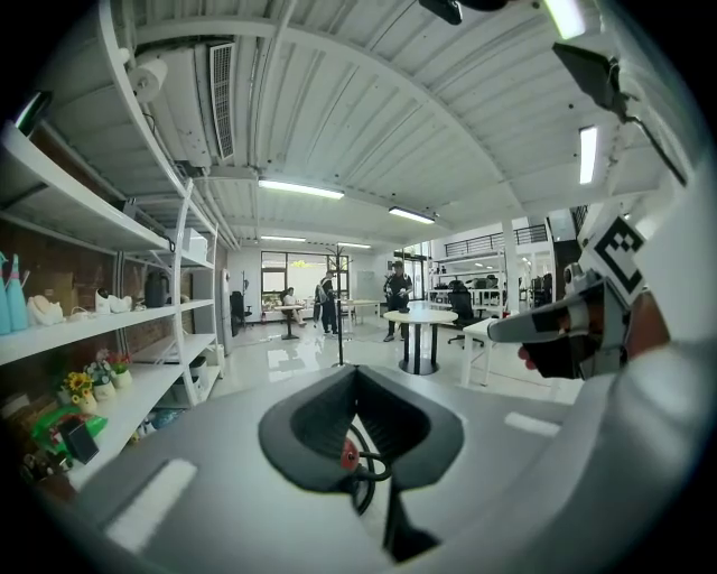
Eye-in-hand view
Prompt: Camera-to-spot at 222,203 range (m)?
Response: Approximately 2.65 m.

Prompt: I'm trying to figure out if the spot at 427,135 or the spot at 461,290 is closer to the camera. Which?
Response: The spot at 427,135, by the look of it.

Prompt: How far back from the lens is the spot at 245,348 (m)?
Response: Around 2.87 m.

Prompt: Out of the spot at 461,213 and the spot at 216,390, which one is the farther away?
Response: That would be the spot at 461,213.

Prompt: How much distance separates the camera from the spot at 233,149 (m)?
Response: About 1.30 m.

